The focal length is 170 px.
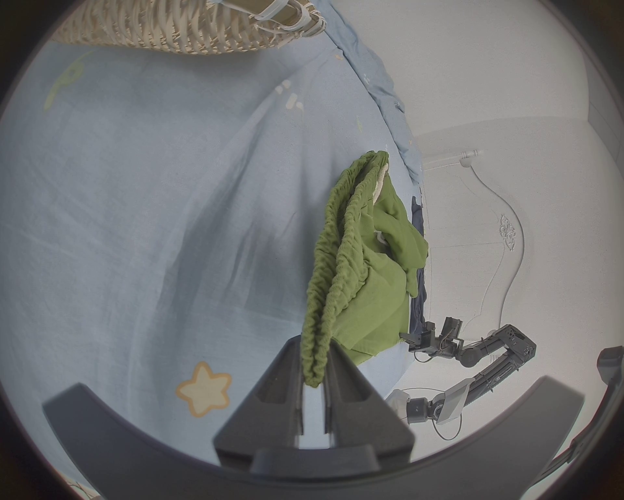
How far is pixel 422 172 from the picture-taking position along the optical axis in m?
0.811

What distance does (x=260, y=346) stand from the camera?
4.12 inches

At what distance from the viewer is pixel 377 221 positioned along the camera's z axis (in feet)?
0.672

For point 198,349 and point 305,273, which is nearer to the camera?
point 198,349

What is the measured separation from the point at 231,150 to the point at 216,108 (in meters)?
0.035

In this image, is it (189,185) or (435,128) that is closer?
(189,185)

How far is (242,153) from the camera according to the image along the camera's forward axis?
0.102m

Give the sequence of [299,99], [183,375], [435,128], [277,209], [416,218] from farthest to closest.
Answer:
[435,128] → [416,218] → [299,99] → [277,209] → [183,375]

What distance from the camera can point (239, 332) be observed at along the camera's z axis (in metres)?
0.095

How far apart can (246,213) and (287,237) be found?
3.8cm

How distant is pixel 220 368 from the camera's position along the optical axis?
0.082m

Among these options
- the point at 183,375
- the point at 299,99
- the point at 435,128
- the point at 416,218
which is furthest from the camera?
the point at 435,128

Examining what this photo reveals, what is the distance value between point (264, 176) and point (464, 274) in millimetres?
1114

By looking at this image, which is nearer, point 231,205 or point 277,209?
point 231,205

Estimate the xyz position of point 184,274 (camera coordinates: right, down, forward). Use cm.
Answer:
(-6.6, 1.3, 7.5)

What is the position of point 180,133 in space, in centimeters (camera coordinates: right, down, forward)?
(-7.6, -6.8, 7.0)

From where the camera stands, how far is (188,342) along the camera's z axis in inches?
2.81

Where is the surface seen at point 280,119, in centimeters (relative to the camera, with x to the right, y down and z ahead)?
(-2.8, -11.8, 12.7)

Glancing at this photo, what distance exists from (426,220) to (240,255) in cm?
125.7

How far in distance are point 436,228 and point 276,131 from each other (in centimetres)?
118.4

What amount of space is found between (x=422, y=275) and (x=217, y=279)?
90.8 cm

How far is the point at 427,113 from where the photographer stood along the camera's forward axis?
112.3cm

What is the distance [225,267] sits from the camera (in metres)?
0.093
